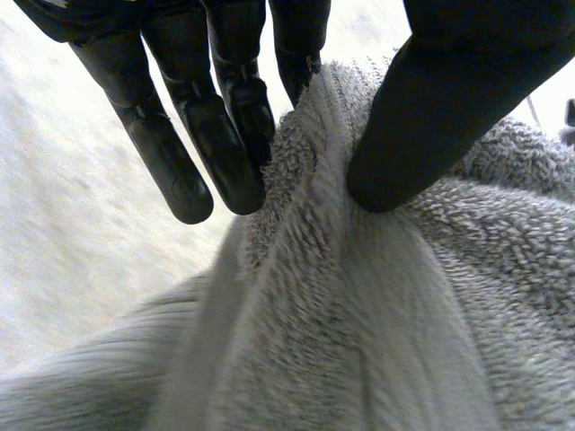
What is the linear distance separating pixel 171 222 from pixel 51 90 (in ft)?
0.911

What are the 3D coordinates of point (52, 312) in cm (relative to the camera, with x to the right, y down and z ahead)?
(-33.0, 13.1, 48.9)

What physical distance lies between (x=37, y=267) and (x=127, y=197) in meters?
0.165

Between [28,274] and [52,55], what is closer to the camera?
[28,274]

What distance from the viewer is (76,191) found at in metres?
0.543

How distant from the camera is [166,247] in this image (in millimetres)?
610

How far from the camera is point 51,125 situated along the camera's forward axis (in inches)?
21.32

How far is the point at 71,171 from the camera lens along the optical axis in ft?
1.786

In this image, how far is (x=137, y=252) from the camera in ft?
1.894

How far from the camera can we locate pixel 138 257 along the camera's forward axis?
578mm

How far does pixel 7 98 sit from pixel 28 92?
1.12 inches

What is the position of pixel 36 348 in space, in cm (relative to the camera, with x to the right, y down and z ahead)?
(-33.9, 17.5, 46.9)

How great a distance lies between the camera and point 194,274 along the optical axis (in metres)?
0.628

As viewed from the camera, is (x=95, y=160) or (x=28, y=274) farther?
(x=95, y=160)

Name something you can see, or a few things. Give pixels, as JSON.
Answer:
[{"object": "towel", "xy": [377, 296]}]

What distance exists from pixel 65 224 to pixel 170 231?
6.28 inches

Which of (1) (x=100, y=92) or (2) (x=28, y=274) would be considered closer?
(2) (x=28, y=274)

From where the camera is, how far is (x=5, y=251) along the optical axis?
0.473m
